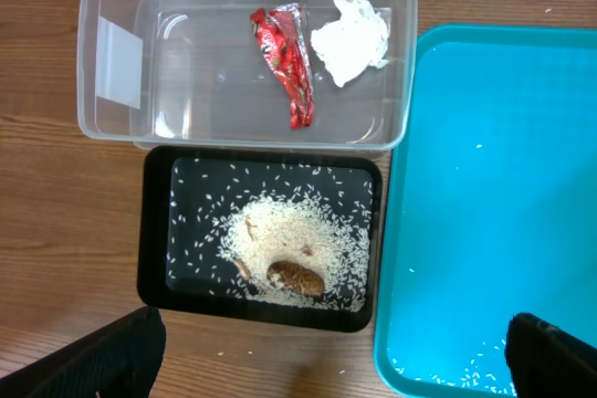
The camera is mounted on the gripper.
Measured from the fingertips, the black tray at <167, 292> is 40.7 cm away.
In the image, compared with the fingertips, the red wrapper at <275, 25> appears higher.
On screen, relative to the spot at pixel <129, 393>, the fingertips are higher.
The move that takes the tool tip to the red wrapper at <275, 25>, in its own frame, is 6.7 cm to the left, 7.1 cm up and 36.2 cm forward.
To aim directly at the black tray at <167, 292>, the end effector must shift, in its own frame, down.
